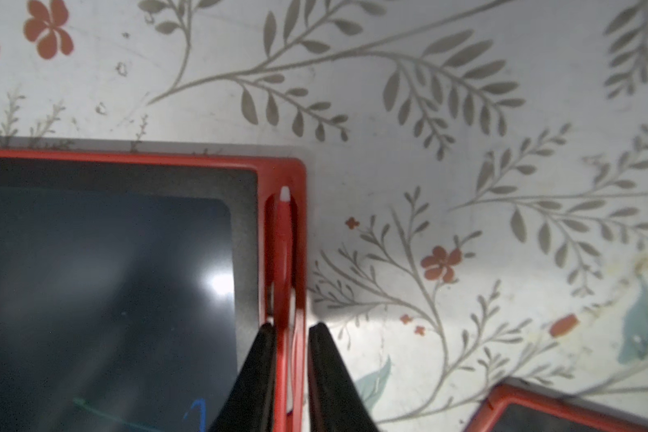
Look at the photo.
Query: In the approach direction, what's the distance between the fingertips and the red stylus at (283, 239)? Answer in mm. Answer in a sentence.
Result: Only counting the approach direction, the red stylus at (283, 239) is forward of the fingertip plane by 9 mm.
